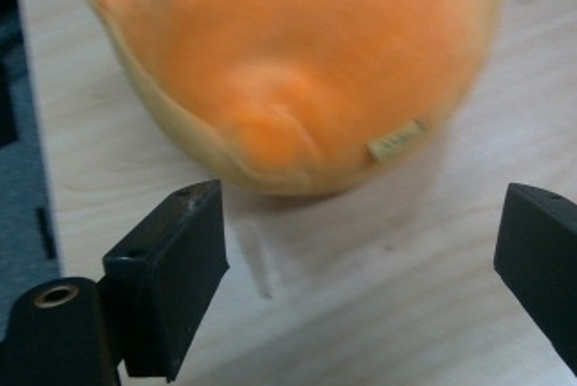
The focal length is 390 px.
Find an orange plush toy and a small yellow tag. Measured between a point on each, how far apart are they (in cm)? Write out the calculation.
Orange plush toy: at (301, 73), depth: about 12.7 cm
Small yellow tag: at (386, 147), depth: about 13.8 cm
Gap across the image: about 3.7 cm
Depth gap = 13.8 - 12.7 = 1.1 cm
Straight-line distance = sqrt(gap across the image^2 + depth gap^2) = sqrt(3.7^2 + 1.1^2) = 3.9 cm
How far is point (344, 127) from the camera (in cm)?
13.1
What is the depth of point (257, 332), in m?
0.157
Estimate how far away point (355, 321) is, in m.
0.156
